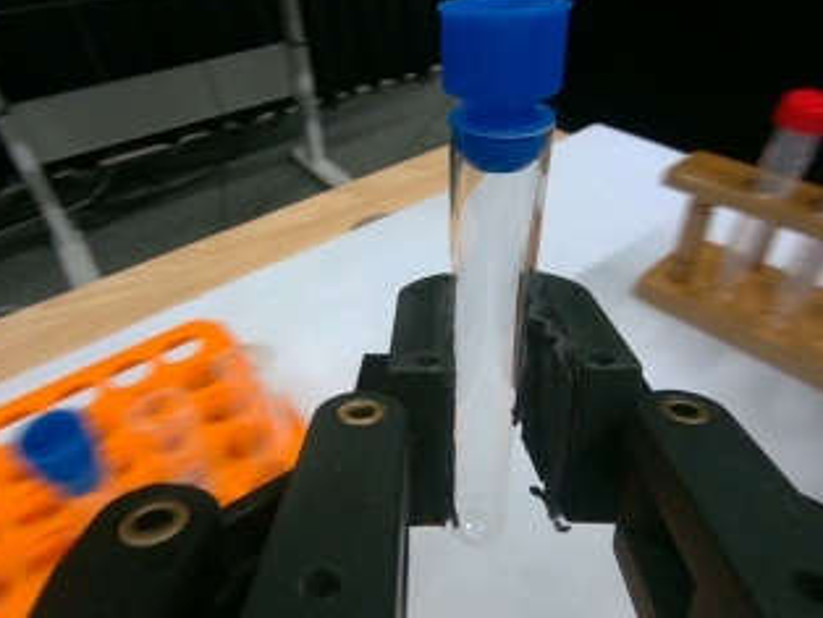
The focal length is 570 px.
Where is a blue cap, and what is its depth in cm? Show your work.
Pixel: (58, 454)
Edges: (34, 420), (95, 482)
Span in the image = √((95 - 34)² + (482 - 420)²) = 87 px
True span ≈ 2.2 cm
Depth = focal length × true span / span in the image = 570 × 2.2 / 87 = 14.4 cm
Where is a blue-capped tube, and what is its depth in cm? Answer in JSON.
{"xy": [501, 30], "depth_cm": 5.7}
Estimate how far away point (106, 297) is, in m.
0.396
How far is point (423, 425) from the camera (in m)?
0.079
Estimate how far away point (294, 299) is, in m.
0.357
